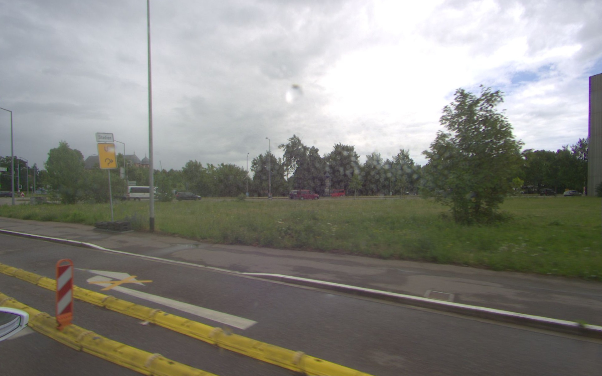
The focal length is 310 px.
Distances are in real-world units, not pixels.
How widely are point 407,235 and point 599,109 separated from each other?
77.1 m

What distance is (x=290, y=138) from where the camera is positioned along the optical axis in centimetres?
5155

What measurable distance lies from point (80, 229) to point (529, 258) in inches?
544

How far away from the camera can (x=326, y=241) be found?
801cm

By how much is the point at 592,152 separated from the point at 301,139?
58759mm

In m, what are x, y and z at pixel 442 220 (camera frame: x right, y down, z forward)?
(5.90, 1.06, 12.89)

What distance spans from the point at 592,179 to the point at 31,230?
84.6 meters

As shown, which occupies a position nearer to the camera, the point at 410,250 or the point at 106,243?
the point at 410,250

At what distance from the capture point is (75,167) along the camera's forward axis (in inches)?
1173

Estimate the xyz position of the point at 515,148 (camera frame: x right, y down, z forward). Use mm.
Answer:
(7613, -1526, 10926)

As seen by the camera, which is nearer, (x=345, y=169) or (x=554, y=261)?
(x=554, y=261)

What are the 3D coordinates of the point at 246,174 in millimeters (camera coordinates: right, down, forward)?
(-14122, -4786, 79026)

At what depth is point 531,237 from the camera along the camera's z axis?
27.6 feet

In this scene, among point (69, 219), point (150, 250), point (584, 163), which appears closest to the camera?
point (150, 250)

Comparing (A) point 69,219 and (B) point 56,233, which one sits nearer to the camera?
(B) point 56,233

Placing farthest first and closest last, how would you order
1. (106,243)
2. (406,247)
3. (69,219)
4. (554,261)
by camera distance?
(69,219) > (106,243) > (406,247) > (554,261)

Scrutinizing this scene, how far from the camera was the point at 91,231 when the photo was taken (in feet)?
36.6

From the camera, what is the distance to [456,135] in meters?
13.5

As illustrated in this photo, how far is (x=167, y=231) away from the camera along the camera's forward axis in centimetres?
1067

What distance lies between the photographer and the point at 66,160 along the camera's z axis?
2977 centimetres

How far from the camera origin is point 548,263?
227 inches

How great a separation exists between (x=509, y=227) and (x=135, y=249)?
488 inches

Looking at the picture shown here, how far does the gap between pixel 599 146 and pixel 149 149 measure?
81.1 m
